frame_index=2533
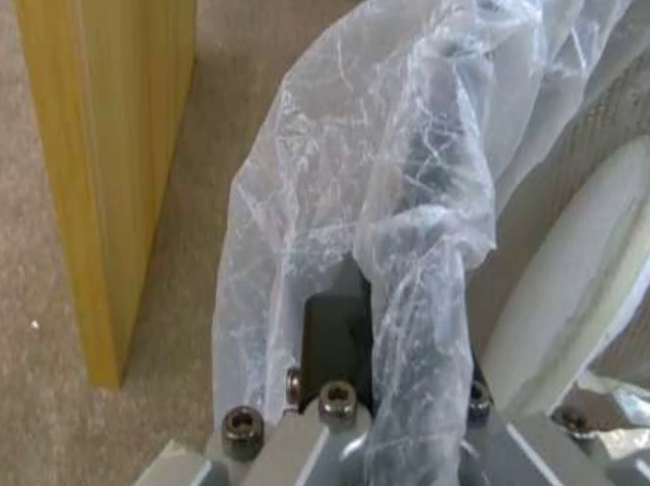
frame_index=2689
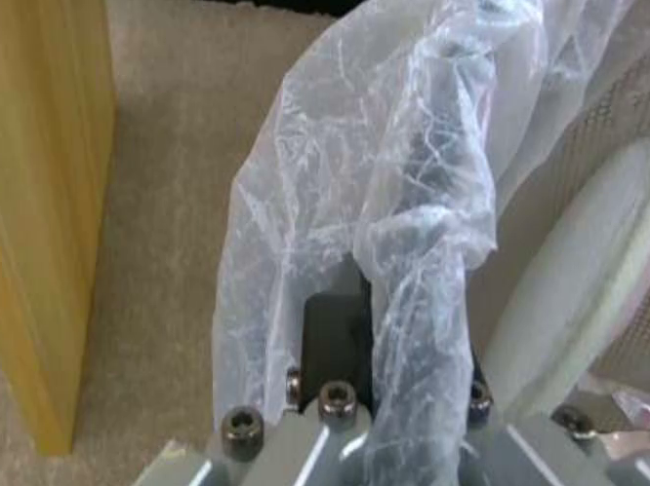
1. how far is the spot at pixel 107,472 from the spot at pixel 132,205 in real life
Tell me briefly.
Roughly 28.2 cm in a straight line.
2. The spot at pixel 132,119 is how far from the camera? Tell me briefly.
I'd estimate 72.8 cm.
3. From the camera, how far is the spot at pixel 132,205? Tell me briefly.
The depth is 63.3 cm.
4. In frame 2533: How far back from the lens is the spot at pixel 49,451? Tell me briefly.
It's 39.2 cm away.
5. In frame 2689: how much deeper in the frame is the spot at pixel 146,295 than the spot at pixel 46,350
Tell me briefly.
17.6 cm, approximately.
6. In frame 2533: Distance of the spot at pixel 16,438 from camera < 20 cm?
No.
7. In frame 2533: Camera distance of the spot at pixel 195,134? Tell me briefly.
The spot at pixel 195,134 sits about 63.3 cm away.
